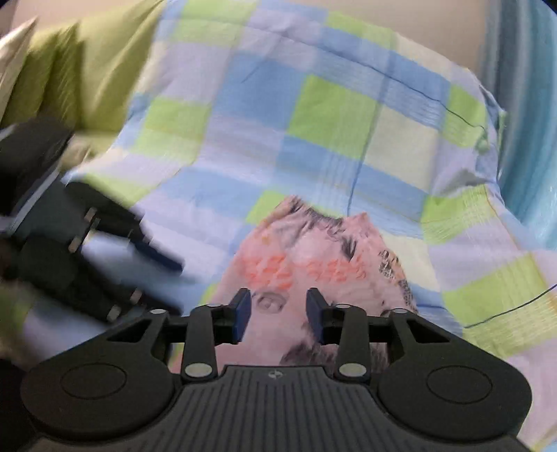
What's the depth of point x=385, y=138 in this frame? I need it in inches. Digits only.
20.7
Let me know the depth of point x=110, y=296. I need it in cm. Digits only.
13.9
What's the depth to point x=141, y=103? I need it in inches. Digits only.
20.2
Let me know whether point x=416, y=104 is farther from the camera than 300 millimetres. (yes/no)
Yes
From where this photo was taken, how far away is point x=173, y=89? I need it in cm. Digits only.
49.8
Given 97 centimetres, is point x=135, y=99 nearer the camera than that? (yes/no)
Yes
